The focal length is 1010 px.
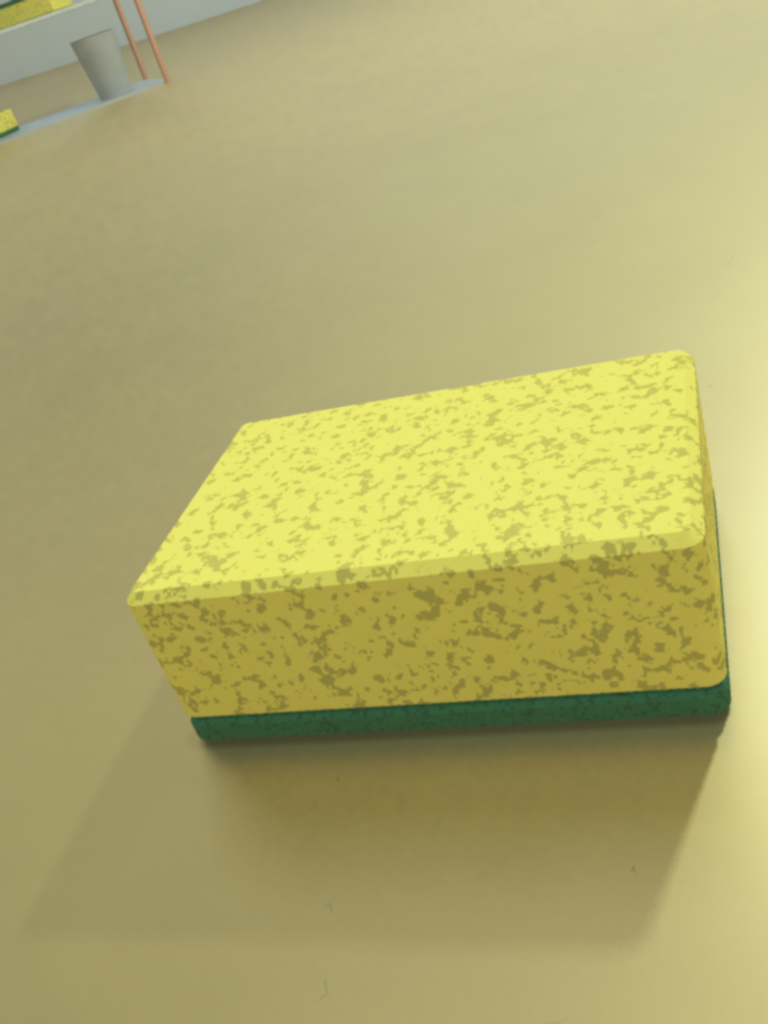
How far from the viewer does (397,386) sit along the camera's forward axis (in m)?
0.350

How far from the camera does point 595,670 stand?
182 millimetres

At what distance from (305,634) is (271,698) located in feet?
0.068

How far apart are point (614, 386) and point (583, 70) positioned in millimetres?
597

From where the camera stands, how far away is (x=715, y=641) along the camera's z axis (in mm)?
174

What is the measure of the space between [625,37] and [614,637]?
0.741m

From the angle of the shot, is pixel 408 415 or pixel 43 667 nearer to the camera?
pixel 408 415

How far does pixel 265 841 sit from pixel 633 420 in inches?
4.26

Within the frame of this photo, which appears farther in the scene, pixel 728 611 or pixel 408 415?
pixel 408 415

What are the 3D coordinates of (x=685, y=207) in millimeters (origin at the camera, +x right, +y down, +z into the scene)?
(125, -126, 417)

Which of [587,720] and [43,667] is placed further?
[43,667]

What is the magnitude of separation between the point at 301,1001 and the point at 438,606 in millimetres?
69

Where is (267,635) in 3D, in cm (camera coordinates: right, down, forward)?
(-2.3, 2.4, 19.6)

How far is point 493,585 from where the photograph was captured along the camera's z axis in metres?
0.177

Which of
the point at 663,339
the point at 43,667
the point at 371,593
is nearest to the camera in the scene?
the point at 371,593

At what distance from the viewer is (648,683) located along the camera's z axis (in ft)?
0.595

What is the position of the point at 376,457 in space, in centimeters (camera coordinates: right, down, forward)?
(-0.2, -1.2, 21.8)

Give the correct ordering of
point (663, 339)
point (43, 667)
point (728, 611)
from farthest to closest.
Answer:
point (663, 339)
point (43, 667)
point (728, 611)

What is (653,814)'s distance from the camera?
169 mm

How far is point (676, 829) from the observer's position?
6.51 inches

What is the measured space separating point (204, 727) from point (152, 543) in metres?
0.101

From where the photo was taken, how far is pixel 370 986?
158 millimetres

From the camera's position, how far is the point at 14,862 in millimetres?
205
